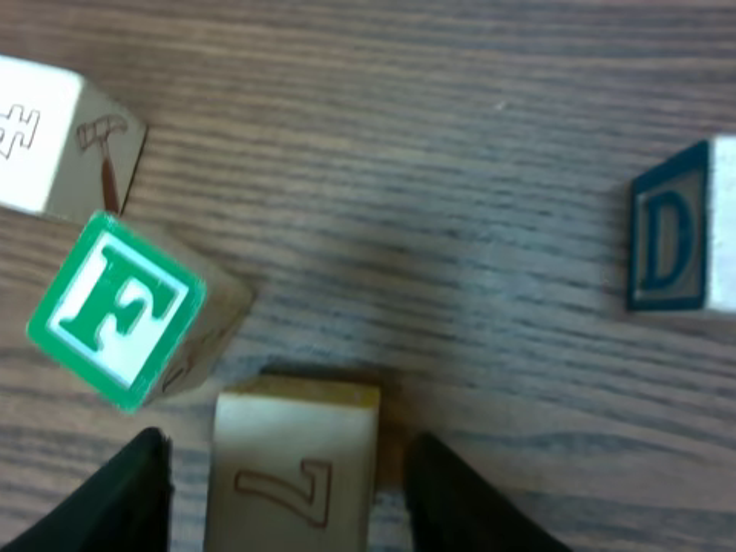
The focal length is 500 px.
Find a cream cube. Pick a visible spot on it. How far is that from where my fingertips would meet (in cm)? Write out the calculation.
Where the fingertips would meet: pixel (299, 456), depth ~ 9.5 cm
Cream cube: pixel (40, 152), depth ~ 10.4 cm
Ahead = object depth - fingertip depth = 10.4 - 9.5 = 0.9 cm
Right of the fingertips ~ -5.5 cm
Down from the fingertips ~ -6.0 cm
Total distance = sqrt(ahead**2 + right**2 + down**2) = sqrt(0.9**2 + (-5.5)**2 + (-6.0)**2) = 8.2 cm
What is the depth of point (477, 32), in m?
0.12
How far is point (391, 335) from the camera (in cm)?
11.7
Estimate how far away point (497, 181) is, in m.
0.12
